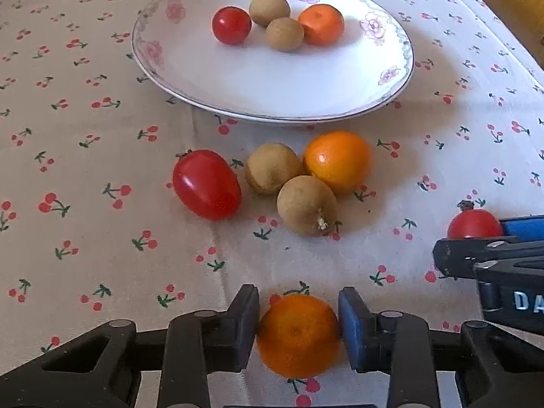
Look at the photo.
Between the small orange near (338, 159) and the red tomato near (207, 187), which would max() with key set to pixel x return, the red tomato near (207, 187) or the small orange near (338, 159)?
The small orange
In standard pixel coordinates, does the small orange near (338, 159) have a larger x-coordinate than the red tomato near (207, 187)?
Yes
